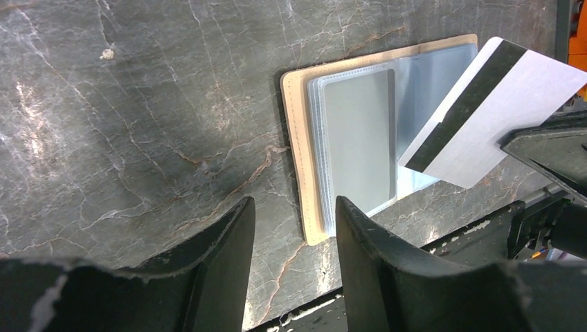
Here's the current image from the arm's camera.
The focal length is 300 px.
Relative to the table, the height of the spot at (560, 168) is 7.8 cm.
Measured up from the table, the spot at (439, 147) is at 3.3 cm.
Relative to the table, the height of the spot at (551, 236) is 1.9 cm.
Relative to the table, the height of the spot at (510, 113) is 6.0 cm.
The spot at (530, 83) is 6.7 cm above the table.
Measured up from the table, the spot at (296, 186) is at 0.0 cm.
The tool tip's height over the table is 2.0 cm.
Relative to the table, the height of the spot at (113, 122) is 0.0 cm.
